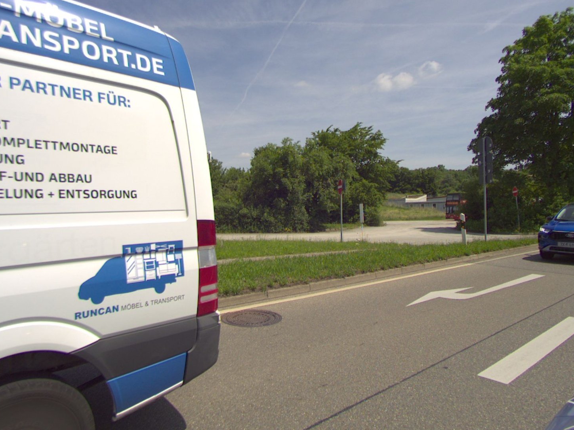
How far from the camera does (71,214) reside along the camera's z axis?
1.94 metres

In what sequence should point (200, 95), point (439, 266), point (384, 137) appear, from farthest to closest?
point (384, 137), point (439, 266), point (200, 95)

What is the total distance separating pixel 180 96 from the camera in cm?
246

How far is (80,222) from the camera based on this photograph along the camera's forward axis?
1964 mm

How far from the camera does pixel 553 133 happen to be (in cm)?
2588

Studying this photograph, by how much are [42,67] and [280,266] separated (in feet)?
20.7

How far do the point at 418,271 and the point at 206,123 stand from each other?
7965mm

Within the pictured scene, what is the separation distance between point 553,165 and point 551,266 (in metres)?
20.1

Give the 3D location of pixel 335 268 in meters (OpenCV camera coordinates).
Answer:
(0.97, 1.05, 8.07)

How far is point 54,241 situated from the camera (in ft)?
6.05

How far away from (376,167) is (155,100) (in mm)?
37681

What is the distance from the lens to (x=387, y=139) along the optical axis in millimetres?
38516

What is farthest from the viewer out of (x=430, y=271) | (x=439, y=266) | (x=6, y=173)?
(x=439, y=266)

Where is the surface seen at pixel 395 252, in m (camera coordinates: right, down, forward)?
(2.76, 0.93, 10.24)

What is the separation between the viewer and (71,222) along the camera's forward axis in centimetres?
193

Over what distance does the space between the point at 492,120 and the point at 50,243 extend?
29988mm

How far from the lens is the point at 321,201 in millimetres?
25111

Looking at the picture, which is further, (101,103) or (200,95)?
(200,95)

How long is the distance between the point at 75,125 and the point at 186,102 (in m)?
0.72

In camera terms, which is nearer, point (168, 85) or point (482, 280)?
point (168, 85)

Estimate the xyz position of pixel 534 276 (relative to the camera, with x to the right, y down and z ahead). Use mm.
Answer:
(5294, 1270, 8785)

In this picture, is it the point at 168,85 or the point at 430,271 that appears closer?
the point at 168,85

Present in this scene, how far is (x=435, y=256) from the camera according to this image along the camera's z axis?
34.4ft
